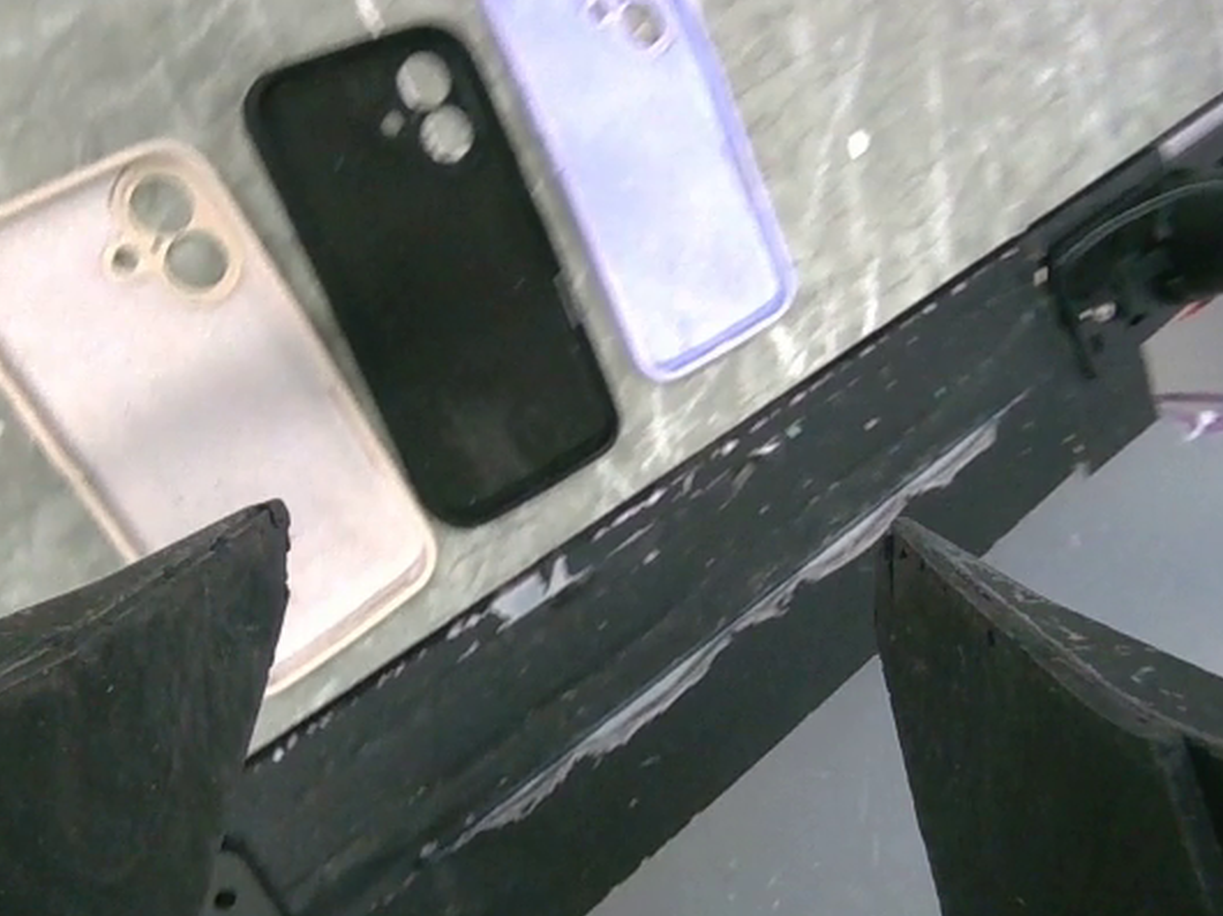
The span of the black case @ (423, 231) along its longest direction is 15.2 centimeters.
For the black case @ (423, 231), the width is 7.5 centimeters.
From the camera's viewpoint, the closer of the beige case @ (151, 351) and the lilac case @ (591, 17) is the beige case.
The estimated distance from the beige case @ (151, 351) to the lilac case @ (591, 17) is 18.3 centimeters.
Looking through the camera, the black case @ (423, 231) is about 31.5 centimeters away.
